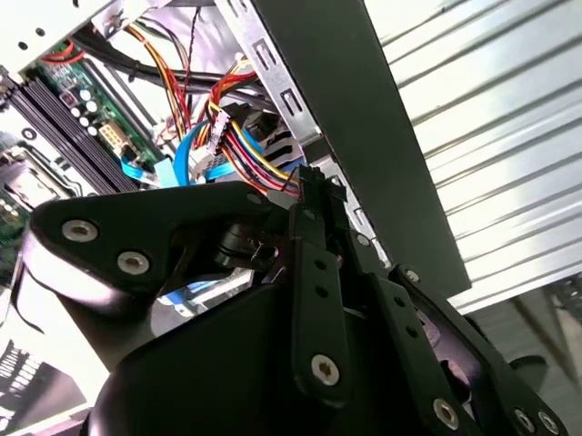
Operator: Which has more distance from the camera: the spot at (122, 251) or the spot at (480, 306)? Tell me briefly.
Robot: Looks like the spot at (480, 306).
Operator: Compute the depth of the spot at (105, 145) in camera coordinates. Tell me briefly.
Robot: It's about 318 millimeters away.
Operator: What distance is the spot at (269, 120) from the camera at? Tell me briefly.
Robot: About 284 millimeters.
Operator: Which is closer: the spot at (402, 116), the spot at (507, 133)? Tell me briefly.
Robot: The spot at (402, 116), by the look of it.
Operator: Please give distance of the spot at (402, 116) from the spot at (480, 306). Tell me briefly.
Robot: Around 424 millimeters.
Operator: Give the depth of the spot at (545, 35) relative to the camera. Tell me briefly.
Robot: I'd estimate 301 millimeters.
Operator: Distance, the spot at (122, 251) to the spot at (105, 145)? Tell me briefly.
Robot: About 288 millimeters, straight-line.
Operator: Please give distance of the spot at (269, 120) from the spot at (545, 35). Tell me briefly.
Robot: Around 245 millimeters.
